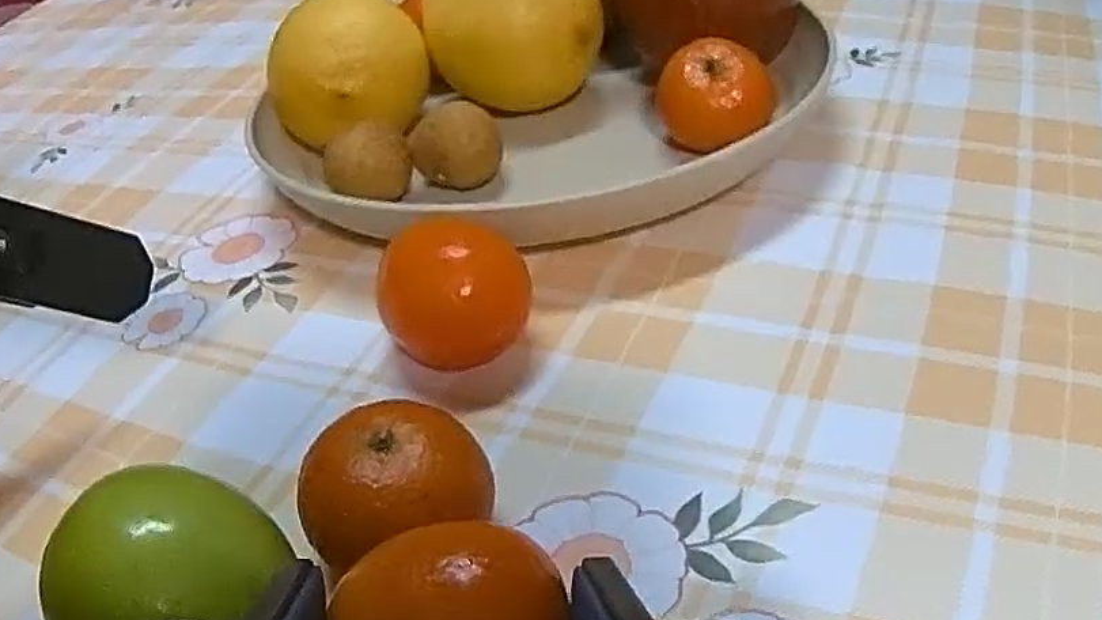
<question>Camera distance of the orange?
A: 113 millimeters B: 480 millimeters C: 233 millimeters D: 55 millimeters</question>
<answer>C</answer>
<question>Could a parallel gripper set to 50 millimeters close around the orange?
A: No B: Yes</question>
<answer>B</answer>
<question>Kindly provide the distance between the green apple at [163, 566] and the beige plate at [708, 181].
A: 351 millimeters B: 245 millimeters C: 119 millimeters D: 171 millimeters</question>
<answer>D</answer>
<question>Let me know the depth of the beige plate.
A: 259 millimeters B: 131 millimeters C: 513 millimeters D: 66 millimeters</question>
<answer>A</answer>
